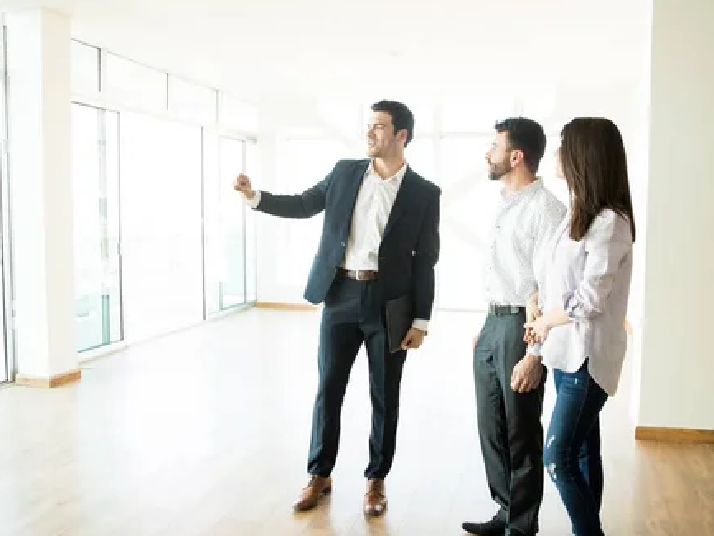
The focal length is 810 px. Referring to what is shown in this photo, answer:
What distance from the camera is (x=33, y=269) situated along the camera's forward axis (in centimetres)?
561

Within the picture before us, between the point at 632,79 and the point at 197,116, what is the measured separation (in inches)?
183

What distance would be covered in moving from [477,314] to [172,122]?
14.1ft

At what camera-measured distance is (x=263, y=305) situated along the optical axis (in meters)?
10.5

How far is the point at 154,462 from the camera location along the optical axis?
13.1 ft

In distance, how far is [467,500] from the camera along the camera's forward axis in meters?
3.50

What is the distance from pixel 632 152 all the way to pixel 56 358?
6.64 meters

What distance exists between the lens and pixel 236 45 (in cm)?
681

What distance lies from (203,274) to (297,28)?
3631mm

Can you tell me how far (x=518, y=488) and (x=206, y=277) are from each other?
22.0 ft

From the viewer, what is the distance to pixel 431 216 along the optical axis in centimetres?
337

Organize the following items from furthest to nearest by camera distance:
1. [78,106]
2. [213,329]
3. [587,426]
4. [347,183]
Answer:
[213,329]
[78,106]
[347,183]
[587,426]

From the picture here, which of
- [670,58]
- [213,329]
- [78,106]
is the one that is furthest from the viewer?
[213,329]

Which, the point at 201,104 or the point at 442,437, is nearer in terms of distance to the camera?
the point at 442,437

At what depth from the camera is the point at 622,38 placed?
21.1 feet

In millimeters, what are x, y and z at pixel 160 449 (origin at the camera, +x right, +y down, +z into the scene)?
(-1031, 953, 4209)

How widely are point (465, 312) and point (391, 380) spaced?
22.5ft

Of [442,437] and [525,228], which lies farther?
[442,437]

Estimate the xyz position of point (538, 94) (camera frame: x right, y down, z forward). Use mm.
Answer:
(2109, -2013, 9456)

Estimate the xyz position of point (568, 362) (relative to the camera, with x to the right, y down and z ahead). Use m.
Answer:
(0.61, 0.27, 2.34)

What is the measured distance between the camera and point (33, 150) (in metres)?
5.54

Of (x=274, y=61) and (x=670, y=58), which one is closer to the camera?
(x=670, y=58)

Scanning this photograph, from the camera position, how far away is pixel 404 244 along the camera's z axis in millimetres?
3292
